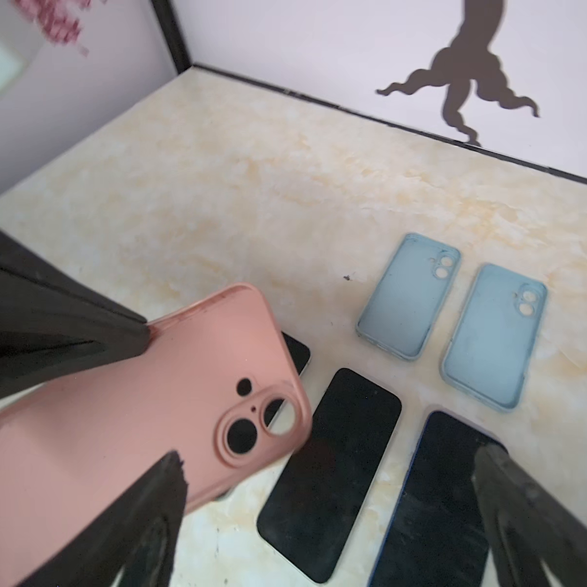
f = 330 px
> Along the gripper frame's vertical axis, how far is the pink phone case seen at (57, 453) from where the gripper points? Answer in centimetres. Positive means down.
4.1
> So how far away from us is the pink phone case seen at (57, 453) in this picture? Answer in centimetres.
14.4
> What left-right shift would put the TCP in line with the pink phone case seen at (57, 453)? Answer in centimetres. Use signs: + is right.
-11.7
